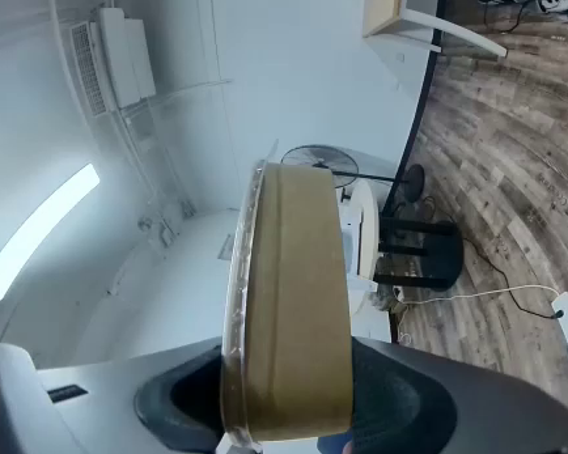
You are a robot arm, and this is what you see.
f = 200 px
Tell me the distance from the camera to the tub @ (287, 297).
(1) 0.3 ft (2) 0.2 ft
1
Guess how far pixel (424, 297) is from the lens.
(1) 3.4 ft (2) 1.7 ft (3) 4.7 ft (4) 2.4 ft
3
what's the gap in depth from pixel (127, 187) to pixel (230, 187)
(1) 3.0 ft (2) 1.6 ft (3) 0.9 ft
1
